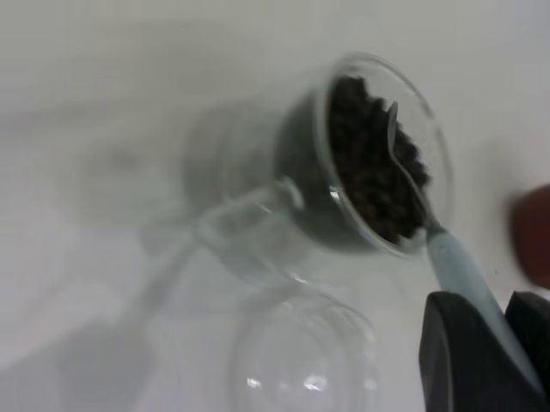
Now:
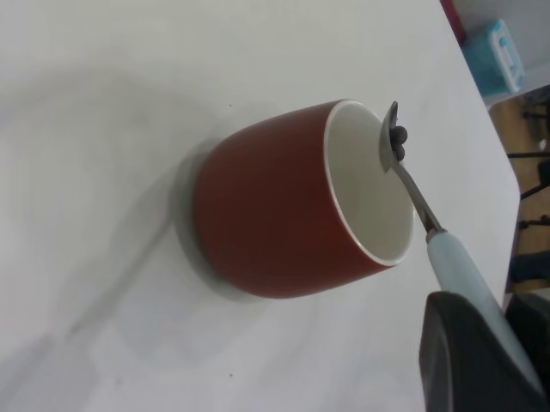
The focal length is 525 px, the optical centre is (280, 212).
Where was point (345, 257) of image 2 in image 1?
out of view
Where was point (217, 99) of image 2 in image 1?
[526, 171]
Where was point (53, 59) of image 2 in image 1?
[466, 128]
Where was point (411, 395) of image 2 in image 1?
out of view
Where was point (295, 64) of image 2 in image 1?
out of view
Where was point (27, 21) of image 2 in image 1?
[459, 106]
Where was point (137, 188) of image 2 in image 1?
[492, 205]
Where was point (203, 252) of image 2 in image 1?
[517, 255]
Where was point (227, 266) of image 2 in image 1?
[539, 263]
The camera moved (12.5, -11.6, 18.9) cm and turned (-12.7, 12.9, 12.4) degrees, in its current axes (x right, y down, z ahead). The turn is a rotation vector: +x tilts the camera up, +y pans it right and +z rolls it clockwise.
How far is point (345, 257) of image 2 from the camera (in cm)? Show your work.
Same point in image 1: out of view, so can't triangulate
Estimated depth: about 22.2 cm
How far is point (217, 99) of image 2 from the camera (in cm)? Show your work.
Same point in image 1: (526, 171)
Lens distortion: small
Without the rotation = (526, 171) rotated by (12.7, -12.9, -12.4) degrees = (376, 19)
Parallax in x = 376 - 217 = 159 px
Pixels from centre = 376 - 280 = 96 px
Depth = (focal length * move right - pixels from centre * move ahead) / parallax = (525 * 12.5 - 96 * 18.9) / 159 = (6562.5 - 1814.4) / 159 = 4748.1 / 159 = 29.9 cm
